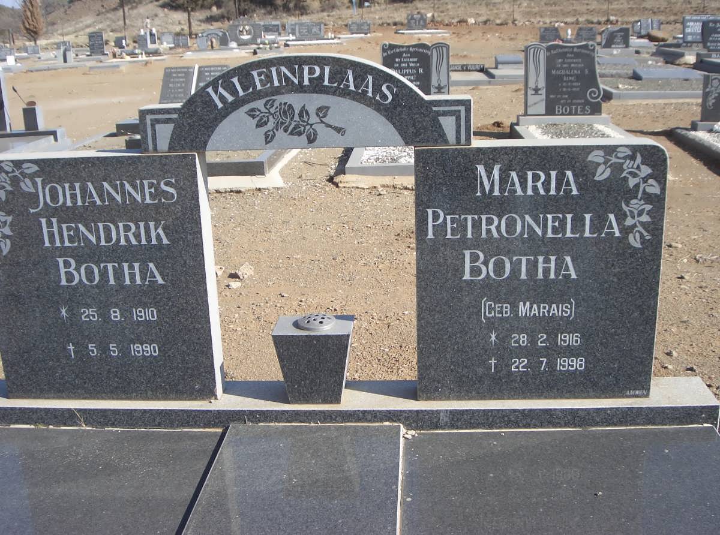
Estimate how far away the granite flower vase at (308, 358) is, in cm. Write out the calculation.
Edge pixels: (313, 313), (313, 404)
True size ≈ 25.1 cm
Size in pixels = 404 - 313 = 91 px
Focal length ≈ 810 px
Depth = focal length * true size / size in pixels = 810 * 25.1 / 91 = 223.4 cm
